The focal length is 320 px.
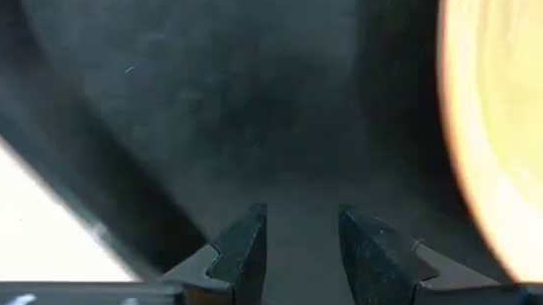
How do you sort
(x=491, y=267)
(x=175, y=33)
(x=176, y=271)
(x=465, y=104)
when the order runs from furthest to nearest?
(x=491, y=267)
(x=175, y=33)
(x=465, y=104)
(x=176, y=271)

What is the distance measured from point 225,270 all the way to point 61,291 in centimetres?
3.1

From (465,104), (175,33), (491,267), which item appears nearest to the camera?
(465,104)

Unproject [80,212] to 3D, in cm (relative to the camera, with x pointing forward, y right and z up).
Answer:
(10.3, -6.1, -1.9)

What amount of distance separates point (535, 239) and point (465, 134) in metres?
0.058

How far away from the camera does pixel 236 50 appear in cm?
11.4

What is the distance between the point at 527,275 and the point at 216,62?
0.127 meters

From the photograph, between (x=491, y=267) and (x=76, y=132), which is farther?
(x=491, y=267)

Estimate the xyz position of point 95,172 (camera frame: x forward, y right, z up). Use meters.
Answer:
(0.108, -0.059, -0.007)

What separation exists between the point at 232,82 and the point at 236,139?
0.068 ft

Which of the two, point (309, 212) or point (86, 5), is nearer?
point (86, 5)

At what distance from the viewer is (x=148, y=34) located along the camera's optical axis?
0.111m

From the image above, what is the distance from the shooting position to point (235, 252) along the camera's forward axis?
0.069 meters

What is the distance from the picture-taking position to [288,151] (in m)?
0.124

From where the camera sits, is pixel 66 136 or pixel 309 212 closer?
pixel 66 136

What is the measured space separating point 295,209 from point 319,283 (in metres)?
0.038

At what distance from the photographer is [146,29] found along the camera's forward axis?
4.36 inches

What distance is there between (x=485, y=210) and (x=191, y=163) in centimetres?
10.2

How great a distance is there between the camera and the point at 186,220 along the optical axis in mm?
128

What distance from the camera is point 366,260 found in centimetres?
8.1

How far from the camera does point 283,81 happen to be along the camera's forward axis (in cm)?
11.7

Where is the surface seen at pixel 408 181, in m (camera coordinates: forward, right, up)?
(0.129, 0.056, -0.012)

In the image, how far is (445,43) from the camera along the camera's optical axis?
0.084m
